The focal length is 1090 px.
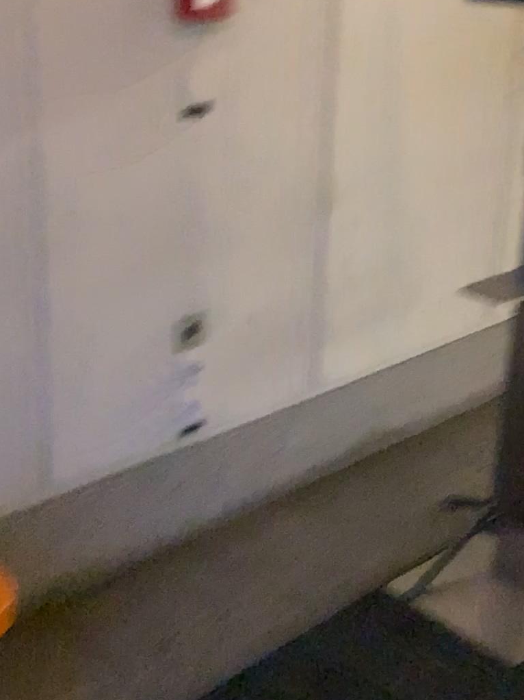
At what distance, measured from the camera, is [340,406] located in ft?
10.8

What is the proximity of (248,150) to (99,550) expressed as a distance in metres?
1.06

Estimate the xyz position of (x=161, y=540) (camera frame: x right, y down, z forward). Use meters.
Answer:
(-0.26, 0.50, 2.89)

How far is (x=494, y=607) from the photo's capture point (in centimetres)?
272

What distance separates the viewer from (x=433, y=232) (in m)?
3.42

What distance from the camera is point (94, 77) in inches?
91.5

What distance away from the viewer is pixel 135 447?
2737 mm

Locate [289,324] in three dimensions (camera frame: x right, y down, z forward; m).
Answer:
(0.08, -0.07, 3.02)

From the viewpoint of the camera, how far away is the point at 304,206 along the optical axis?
293 cm

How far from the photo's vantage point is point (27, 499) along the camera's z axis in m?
2.54

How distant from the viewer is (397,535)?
300 centimetres

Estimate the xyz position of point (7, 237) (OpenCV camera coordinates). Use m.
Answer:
(-0.53, -0.24, 2.28)

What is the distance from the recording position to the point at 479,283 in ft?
12.3

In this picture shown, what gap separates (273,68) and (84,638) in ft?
4.73
